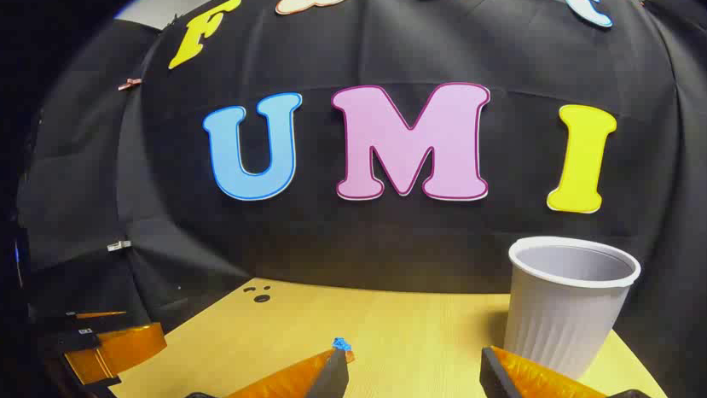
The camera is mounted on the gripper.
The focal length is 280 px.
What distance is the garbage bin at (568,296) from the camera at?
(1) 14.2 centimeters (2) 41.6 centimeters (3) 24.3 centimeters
3
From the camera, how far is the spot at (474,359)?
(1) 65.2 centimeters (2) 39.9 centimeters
2
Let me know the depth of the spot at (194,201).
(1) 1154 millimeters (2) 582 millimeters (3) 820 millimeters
3
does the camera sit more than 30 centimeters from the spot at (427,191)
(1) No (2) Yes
2
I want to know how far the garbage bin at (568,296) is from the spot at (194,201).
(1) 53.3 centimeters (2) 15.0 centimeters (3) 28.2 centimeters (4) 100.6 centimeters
4
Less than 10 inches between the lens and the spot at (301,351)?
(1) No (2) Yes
1
